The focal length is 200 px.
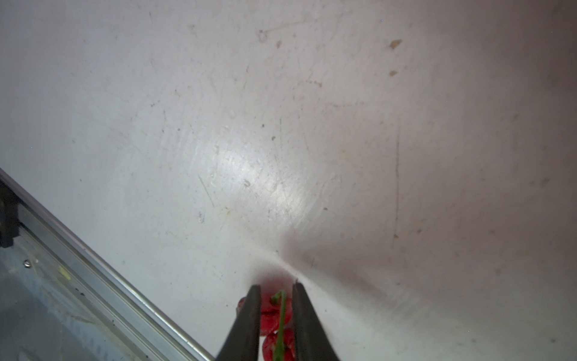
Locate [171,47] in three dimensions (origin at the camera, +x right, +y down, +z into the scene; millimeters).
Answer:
(-58, -67, 109)

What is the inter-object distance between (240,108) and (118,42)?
8.8 centimetres

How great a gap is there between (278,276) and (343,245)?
1.73 inches

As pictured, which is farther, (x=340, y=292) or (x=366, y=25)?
(x=340, y=292)

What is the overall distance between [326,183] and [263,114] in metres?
0.044

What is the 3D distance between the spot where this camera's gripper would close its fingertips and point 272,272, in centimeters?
2.7

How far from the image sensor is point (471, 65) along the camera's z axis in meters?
0.071

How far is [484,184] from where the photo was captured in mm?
78

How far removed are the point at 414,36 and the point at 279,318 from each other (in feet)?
0.412

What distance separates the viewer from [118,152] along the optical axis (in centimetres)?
14.1

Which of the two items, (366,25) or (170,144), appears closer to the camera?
(366,25)

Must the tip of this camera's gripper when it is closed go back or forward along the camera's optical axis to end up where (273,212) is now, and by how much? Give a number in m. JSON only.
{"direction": "forward", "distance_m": 0.018}

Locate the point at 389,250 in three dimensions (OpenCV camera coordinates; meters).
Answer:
(0.053, 0.031, 0.095)

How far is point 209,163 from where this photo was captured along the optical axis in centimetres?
11.9

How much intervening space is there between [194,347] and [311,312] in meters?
0.148

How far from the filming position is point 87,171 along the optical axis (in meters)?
0.159

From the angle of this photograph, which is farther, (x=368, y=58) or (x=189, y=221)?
(x=189, y=221)

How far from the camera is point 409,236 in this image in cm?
9.1

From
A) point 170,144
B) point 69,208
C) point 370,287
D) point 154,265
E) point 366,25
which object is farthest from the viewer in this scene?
point 69,208

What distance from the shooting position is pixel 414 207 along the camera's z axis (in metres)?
0.088

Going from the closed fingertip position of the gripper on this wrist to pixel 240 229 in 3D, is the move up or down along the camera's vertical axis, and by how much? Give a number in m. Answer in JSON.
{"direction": "up", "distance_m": 0.022}

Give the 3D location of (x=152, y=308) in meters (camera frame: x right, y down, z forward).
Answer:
(-0.107, 0.103, 0.173)

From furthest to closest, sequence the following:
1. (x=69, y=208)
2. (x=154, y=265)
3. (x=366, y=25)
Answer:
1. (x=69, y=208)
2. (x=154, y=265)
3. (x=366, y=25)

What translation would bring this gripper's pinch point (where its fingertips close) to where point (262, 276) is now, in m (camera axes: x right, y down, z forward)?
(-0.009, 0.005, 0.030)

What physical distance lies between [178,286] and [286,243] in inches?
3.94

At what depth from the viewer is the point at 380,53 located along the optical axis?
0.259 ft

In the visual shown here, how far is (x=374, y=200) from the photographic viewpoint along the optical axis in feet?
0.303
